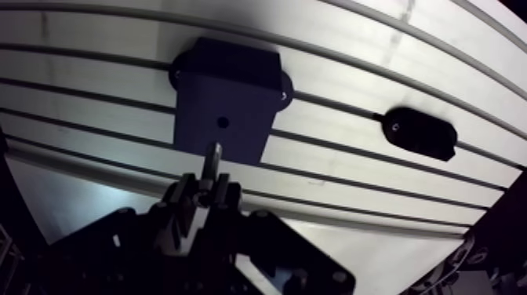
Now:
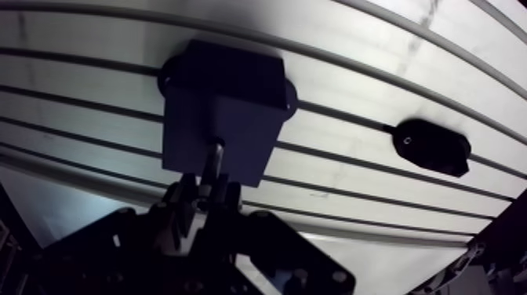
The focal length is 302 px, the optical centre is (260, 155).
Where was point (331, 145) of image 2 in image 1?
[325, 133]
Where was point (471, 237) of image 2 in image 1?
[467, 228]
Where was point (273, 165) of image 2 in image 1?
[269, 152]
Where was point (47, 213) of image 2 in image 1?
[57, 207]
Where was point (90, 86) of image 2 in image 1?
[106, 80]
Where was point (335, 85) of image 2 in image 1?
[326, 76]
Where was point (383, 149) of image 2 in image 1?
[374, 136]
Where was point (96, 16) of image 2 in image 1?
[115, 16]
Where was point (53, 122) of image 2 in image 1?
[69, 116]
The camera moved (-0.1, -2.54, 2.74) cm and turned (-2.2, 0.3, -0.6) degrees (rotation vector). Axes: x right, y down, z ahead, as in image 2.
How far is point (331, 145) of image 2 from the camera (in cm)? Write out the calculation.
Match in image 1: (325, 133)
Lens distortion: small
Without the rotation = (325, 133) rotated by (2.2, -0.3, 0.6) degrees = (324, 122)
Parallax in y = 122 - 145 = -23 px
Pixels from centre = 122 - 155 = -33 px
Depth = (focal length × move down - pixels from centre × move ahead) / parallax = (302 × (-2.54) - (-33) × 2.74) / (-23) = (-767.08 - (-90.42)) / (-23) = -676.66 / (-23) = 29.4 cm
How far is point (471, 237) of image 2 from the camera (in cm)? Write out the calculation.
Match in image 1: (467, 228)
Lens distortion: too large to triangulate
Depth by eye ≈ 42.4 cm
